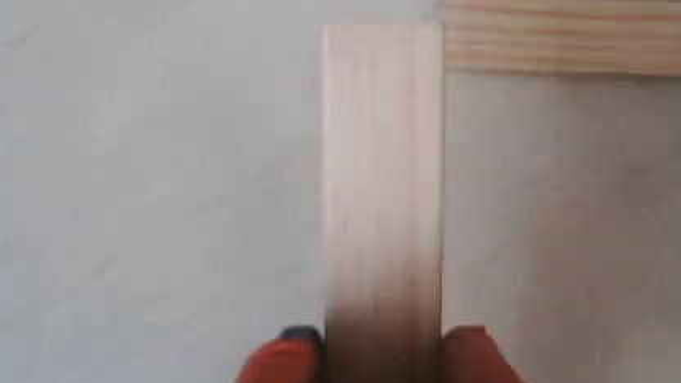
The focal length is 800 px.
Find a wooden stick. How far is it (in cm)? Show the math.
Pixel: (382, 84)
Edge pixels: (326, 313), (439, 312)
Size in the image = √((439 − 326)² + (313 − 312)²) = 113 px
Real size ≈ 1.5 cm
Depth = focal length × real size / size in the image = 800 × 1.5 / 113 = 10.6 cm
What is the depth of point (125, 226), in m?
0.182
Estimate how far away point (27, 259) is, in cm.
18.0
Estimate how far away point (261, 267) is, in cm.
18.2
